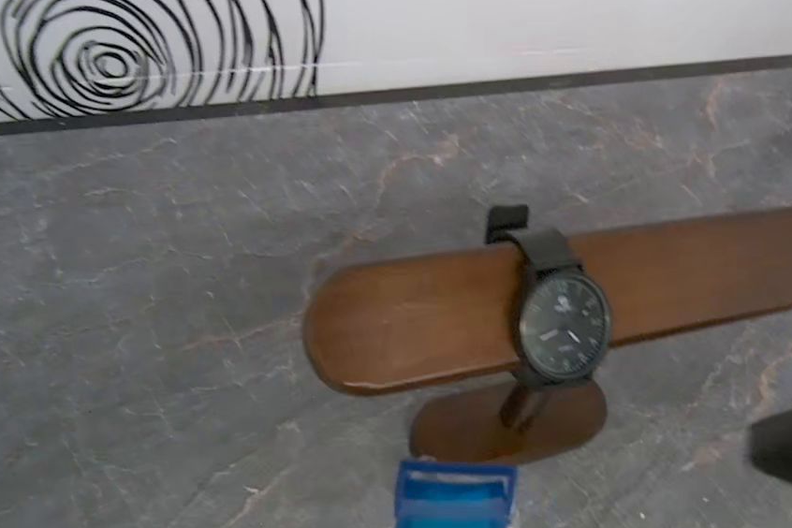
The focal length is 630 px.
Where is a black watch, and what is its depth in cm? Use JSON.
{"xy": [564, 312], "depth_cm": 24.1}
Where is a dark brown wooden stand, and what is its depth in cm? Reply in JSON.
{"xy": [407, 323], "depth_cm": 22.9}
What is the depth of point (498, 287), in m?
0.241
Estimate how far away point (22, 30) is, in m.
0.401
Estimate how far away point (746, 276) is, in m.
0.282
